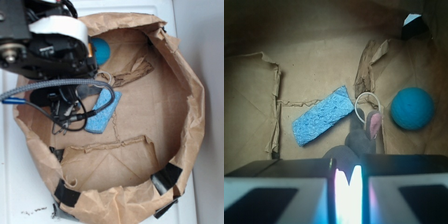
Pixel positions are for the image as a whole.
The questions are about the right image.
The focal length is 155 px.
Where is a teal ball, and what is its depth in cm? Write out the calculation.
Pixel: (412, 107)
Edges: (390, 109), (434, 109)
Size in the image = 434 - 390 = 44 px
Real size ≈ 4.0 cm
Distance = focal length · real size / size in the image = 155 · 4.0 / 44 = 14.1 cm
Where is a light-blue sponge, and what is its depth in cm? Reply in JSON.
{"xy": [323, 121], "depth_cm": 15.3}
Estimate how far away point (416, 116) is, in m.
0.140
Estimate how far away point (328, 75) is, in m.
0.177
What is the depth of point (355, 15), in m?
0.164
